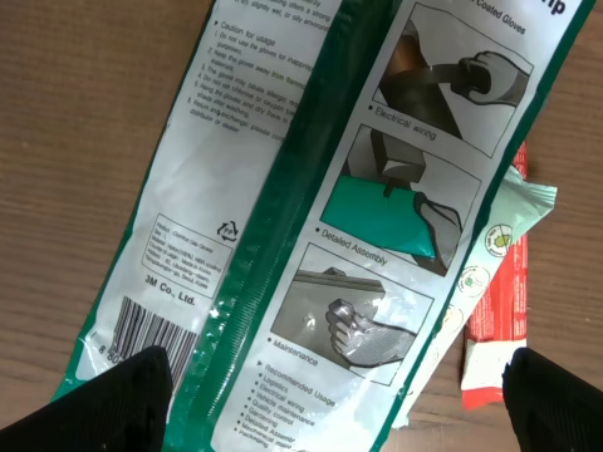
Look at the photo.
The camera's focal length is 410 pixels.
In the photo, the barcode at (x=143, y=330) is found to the left of the gripper.
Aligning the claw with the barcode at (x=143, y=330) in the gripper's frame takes 3.0 in to the left and 1.5 in down.
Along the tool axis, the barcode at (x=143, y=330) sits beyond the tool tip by 2.3 in.
